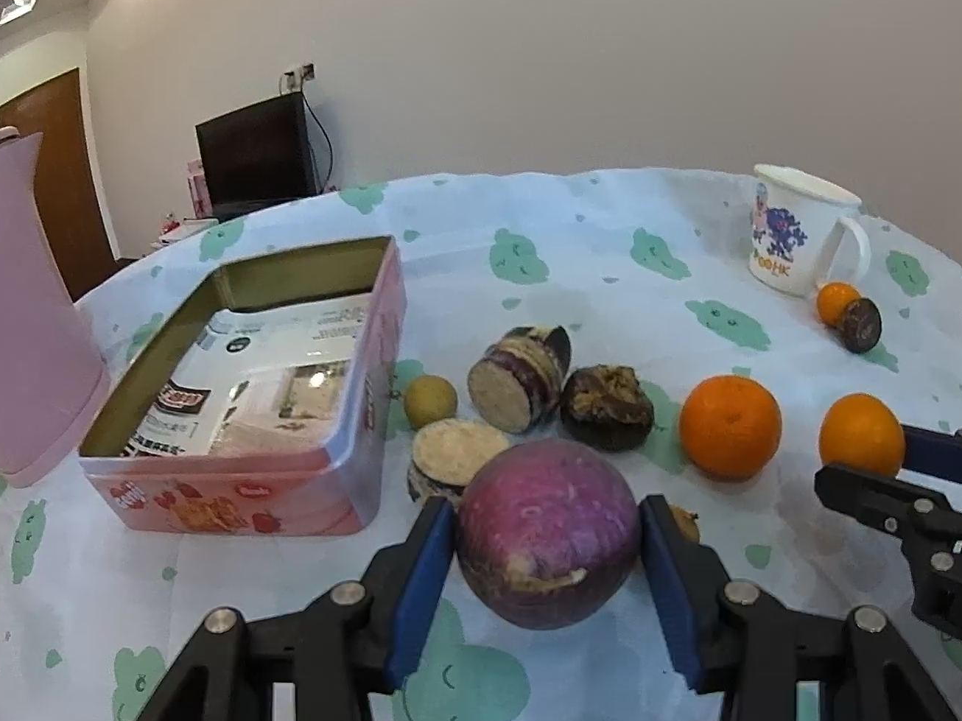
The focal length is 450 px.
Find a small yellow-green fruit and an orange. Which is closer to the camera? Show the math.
Small yellow-green fruit: at (429, 398), depth ≈ 20.0 cm
Orange: at (728, 425), depth ≈ 17.3 cm
Compare the depths: 17.3 < 20.0
Closer to the camera: orange
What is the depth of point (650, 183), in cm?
39.3
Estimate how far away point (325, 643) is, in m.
0.060
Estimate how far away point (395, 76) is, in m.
1.198
